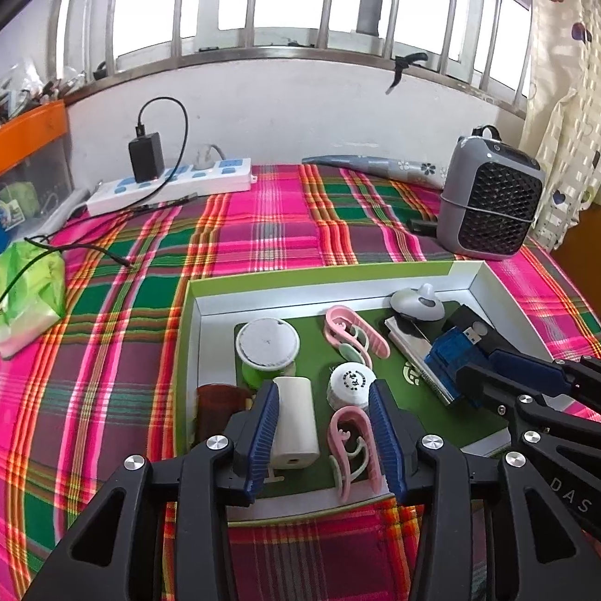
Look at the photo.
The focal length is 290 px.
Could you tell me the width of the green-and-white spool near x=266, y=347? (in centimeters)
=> approximately 3.4 centimeters
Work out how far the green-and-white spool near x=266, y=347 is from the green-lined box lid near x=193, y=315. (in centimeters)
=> approximately 6.4 centimeters
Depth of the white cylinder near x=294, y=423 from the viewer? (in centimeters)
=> approximately 12.0 centimeters
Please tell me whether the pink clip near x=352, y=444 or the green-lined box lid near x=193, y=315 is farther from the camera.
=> the green-lined box lid
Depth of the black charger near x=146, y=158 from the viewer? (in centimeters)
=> approximately 28.8 centimeters
